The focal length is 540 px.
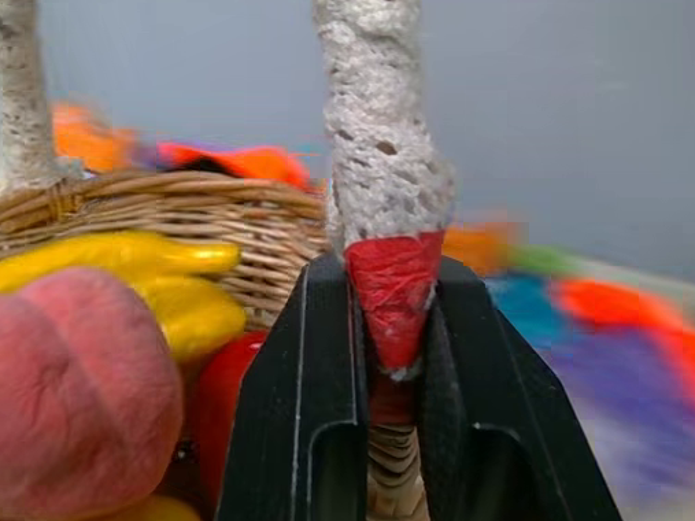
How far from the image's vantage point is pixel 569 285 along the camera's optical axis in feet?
1.117

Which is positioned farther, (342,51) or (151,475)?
(151,475)

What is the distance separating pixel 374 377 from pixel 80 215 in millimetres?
189

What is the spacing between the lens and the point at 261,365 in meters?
0.065

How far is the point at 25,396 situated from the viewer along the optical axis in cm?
10.6

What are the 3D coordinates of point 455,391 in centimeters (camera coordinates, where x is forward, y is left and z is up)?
(6.4, -1.3, -1.5)

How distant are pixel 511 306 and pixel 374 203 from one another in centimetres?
27.3

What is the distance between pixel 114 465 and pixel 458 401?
0.085 meters

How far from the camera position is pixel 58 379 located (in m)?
0.111

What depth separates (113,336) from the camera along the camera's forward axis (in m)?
0.123

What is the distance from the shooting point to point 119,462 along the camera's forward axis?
115 millimetres

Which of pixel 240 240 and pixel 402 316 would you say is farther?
pixel 240 240

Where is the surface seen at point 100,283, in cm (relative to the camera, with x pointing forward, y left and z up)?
(13.0, 6.0, -0.6)

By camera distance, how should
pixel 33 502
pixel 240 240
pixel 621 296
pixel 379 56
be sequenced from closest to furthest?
pixel 379 56
pixel 33 502
pixel 240 240
pixel 621 296

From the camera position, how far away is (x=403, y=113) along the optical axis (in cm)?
7.5

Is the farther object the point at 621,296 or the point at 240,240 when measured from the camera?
the point at 621,296

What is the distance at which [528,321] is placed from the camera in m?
0.310

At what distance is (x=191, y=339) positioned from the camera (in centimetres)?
17.4

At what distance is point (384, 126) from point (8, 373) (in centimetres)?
9.0

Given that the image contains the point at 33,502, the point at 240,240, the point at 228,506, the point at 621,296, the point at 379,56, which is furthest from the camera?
the point at 621,296

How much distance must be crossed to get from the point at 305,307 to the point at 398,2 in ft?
0.148

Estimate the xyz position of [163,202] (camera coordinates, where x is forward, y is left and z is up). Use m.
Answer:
(0.243, 0.084, 0.027)
